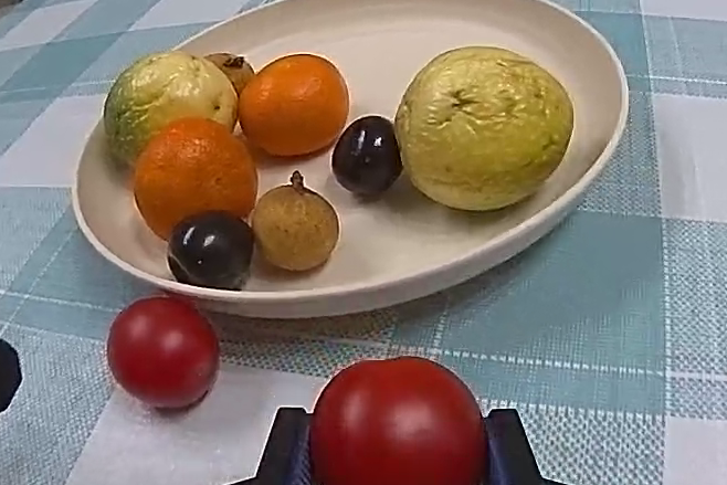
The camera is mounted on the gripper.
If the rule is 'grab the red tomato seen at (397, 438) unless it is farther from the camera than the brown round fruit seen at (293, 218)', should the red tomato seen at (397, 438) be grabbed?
yes
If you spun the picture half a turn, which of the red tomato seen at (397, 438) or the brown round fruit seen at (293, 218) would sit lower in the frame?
the brown round fruit
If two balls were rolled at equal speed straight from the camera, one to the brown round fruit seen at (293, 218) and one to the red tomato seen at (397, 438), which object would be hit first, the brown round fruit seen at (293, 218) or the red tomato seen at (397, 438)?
the red tomato
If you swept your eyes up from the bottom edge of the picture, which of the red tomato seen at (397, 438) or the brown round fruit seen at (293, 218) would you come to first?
the red tomato
